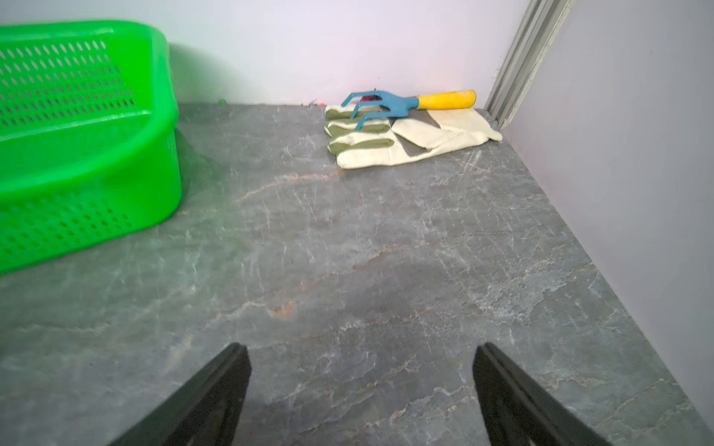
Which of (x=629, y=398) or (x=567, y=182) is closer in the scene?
(x=629, y=398)

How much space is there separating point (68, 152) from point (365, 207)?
351mm

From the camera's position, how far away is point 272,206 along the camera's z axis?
0.270 meters

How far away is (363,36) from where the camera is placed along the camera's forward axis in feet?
1.170

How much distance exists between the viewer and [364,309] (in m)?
0.212

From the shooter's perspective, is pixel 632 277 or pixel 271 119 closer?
pixel 632 277

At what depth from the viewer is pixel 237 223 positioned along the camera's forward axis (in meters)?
0.253

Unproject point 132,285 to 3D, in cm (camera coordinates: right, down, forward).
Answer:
(-18.8, 5.2, 21.0)

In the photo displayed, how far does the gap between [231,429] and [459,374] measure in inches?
6.36

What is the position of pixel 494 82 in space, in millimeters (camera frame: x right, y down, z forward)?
(233, -216, 421)

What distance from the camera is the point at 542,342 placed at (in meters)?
0.206

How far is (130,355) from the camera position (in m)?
0.181

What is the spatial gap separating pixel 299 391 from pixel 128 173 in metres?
0.197

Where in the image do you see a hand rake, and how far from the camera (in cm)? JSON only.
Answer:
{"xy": [386, 104], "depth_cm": 35.9}

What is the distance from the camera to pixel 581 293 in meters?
0.234

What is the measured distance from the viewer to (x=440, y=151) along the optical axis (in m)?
0.336

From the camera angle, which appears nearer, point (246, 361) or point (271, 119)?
point (246, 361)

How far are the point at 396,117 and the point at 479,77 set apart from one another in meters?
0.176
